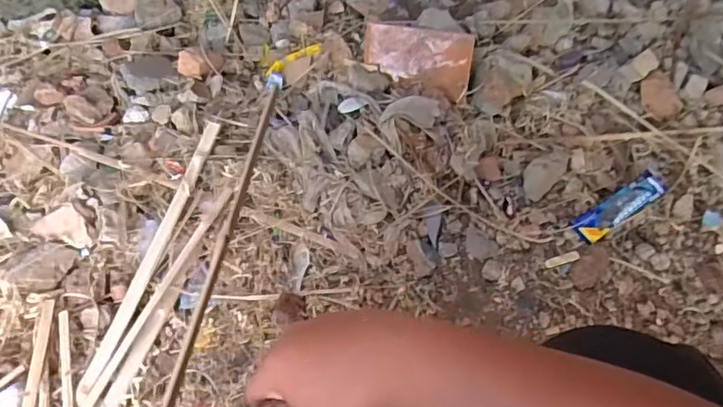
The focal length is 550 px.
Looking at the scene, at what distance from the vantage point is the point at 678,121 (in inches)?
40.57

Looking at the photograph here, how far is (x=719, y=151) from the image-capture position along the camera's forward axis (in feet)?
3.29

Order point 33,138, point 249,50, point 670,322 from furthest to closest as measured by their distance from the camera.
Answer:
1. point 249,50
2. point 33,138
3. point 670,322

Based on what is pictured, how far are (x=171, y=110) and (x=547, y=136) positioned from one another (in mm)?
687

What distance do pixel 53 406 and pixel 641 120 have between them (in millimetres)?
1055

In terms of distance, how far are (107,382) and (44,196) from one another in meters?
0.34

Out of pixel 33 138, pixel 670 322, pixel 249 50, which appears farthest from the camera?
pixel 249 50

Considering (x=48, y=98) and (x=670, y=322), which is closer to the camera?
(x=670, y=322)

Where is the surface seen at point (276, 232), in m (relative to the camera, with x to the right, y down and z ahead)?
(-0.138, 0.046, 0.886)

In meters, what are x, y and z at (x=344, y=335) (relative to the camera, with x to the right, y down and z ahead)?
(-0.011, 0.082, 0.341)

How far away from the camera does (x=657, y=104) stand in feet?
3.40

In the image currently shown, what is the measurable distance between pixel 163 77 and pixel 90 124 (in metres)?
0.16

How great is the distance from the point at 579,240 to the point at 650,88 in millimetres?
364

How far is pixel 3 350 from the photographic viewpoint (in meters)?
0.78

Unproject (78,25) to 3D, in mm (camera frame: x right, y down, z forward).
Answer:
(-596, -375, 1149)

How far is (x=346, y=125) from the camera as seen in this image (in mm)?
951

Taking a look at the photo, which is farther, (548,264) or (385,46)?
(385,46)

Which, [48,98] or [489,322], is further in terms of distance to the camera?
[48,98]

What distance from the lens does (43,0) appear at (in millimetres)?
1187

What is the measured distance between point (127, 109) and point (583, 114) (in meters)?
0.85

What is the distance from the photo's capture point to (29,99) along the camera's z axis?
1.02m

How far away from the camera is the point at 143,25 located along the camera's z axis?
1129 mm

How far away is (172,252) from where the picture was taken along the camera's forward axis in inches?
33.38
